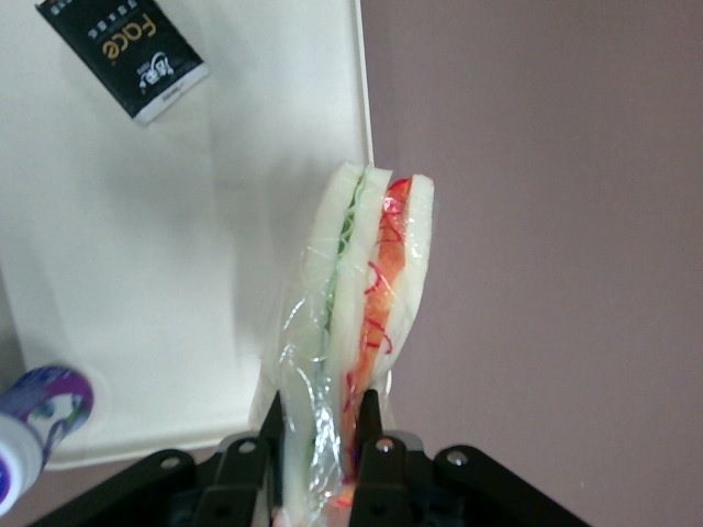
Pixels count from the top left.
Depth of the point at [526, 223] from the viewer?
Somewhere near 31.8 centimeters.
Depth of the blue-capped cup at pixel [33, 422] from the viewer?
Somewhere near 23.8 centimeters.
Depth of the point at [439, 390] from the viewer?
Somewhere near 33.4 centimeters.
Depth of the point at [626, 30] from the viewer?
Somewhere near 30.2 centimeters.
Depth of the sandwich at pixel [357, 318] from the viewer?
Somewhere near 15.9 centimeters.
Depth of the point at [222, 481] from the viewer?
Somewhere near 9.2 centimeters.
